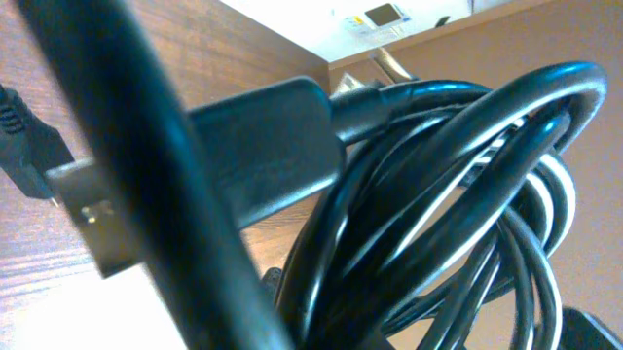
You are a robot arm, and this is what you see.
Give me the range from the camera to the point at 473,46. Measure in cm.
The depth is 71 centimeters.
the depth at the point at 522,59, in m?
About 0.66 meters.
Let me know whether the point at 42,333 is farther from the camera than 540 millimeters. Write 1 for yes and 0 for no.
0
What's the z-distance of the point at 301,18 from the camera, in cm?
It's 64 centimeters away.
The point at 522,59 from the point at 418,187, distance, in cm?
About 76 centimeters apart.
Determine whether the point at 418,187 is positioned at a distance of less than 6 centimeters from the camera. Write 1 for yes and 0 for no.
0
